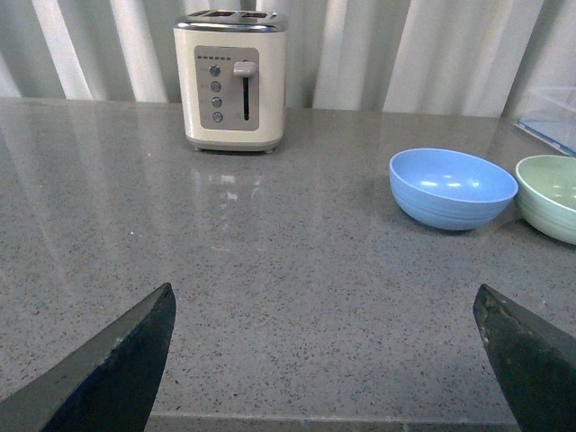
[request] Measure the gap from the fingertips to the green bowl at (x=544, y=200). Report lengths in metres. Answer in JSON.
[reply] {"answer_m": 0.369}
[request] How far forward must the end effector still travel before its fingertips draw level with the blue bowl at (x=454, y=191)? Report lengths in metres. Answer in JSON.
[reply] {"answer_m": 0.319}
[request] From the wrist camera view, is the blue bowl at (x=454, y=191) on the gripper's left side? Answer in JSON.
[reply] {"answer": false}
